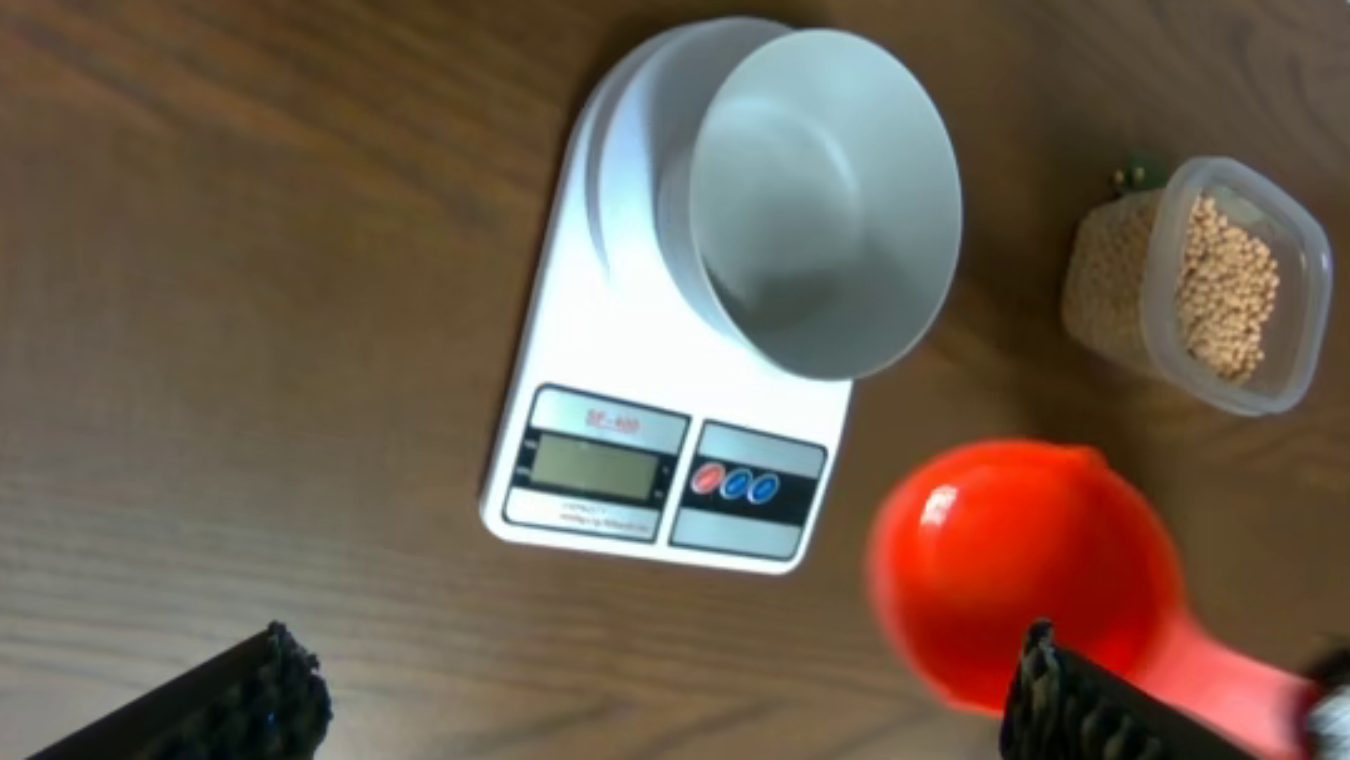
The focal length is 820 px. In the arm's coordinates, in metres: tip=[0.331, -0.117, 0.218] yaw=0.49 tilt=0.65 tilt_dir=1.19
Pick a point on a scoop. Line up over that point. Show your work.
Scoop: pixel (1020, 538)
Where the gripper would land: (351, 461)
Error right in the picture ~ 0.118 m
Error up in the picture ~ -0.003 m
Picture right, in the arm's axes = (cos(yaw), sin(yaw)) = (cos(0.49), sin(0.49)) = (0.882, 0.471)
Picture up, in the arm's axes = (-sin(yaw), cos(yaw)) = (-0.471, 0.882)
Move = error right * picture right + error up * picture up = 0.118 * (0.882, 0.471) + (-0.003) * (-0.471, 0.882) = (0.105, 0.053) m
New position = tip + move = (0.331, -0.117) + (0.105, 0.053) = (0.436, -0.064) m
Length of the move = sqrt(0.105**2 + 0.053**2) = 0.118 m
Already lined up (within 0.02 m)? 0.118 >= 0.02, so no
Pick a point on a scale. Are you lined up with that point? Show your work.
Scale: pixel (668, 440)
Where the gripper would land: (351, 461)
Error right in the picture ~ 0.118 m
Error up in the picture ~ 0.005 m
Picture right, in the arm's axes = (cos(yaw), sin(yaw)) = (cos(0.49), sin(0.49)) = (0.882, 0.471)
Picture up, in the arm's axes = (-sin(yaw), cos(yaw)) = (-0.471, 0.882)
Move = error right * picture right + error up * picture up = 0.118 * (0.882, 0.471) + 0.005 * (-0.471, 0.882) = (0.102, 0.060) m
New position = tip + move = (0.331, -0.117) + (0.102, 0.060) = (0.433, -0.057) m
Length of the move = sqrt(0.102**2 + 0.060**2) = 0.118 m
Lined up (within 0.02 m)? 0.118 >= 0.02, so no
